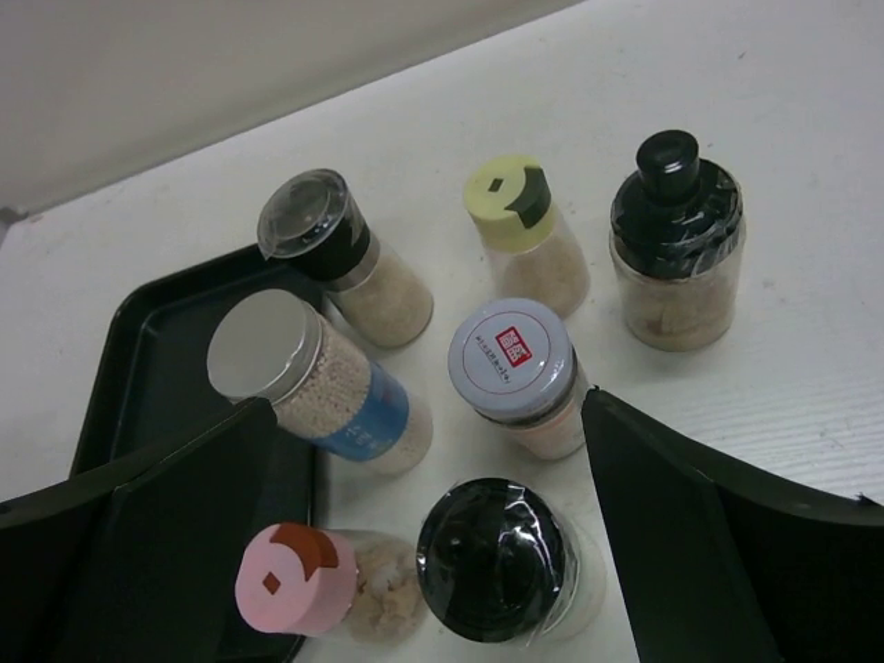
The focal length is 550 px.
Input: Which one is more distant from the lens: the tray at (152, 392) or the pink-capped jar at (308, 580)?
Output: It's the tray.
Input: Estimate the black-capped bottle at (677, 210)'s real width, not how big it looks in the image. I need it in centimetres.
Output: It's about 6.0 centimetres across.
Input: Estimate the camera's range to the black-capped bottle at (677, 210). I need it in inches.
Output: Around 9.5 inches.
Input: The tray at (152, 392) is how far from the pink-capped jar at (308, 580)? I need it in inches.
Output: Approximately 12.9 inches.
